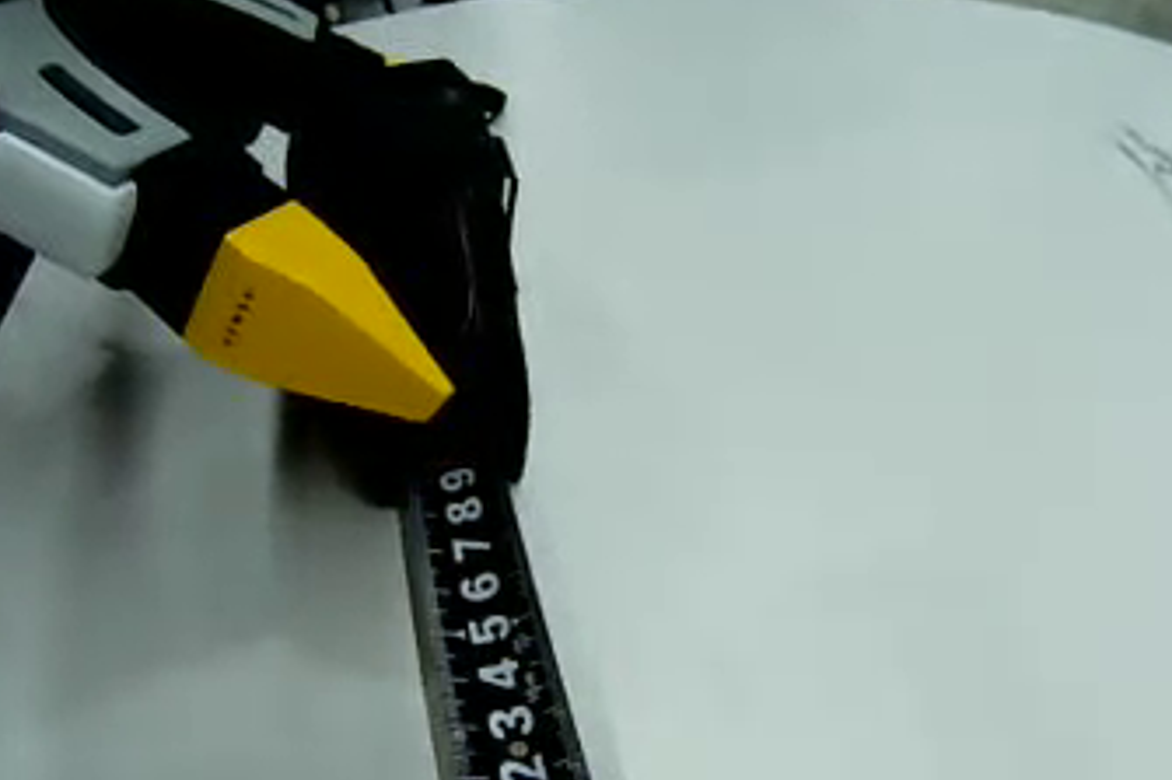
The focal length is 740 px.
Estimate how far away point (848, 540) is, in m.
0.15
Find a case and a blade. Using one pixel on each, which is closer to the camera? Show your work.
Case: pixel (439, 232), depth ≈ 14.8 cm
Blade: pixel (488, 666), depth ≈ 12.4 cm
Comparison: 12.4 < 14.8
Closer to the camera: blade
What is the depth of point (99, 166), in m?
0.10
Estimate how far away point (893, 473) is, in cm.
16.3
